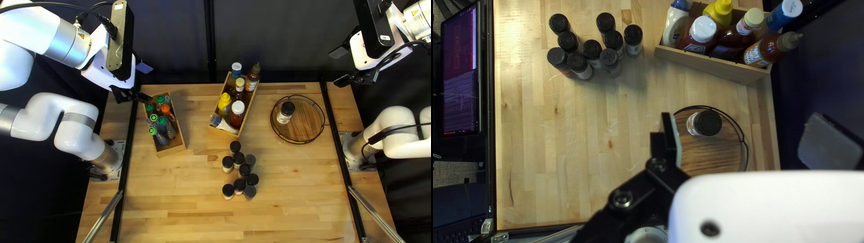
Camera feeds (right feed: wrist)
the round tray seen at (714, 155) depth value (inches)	25
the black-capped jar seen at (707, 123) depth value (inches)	19
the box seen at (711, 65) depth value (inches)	24
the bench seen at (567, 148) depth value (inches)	25
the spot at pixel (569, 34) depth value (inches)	22
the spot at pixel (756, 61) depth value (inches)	20
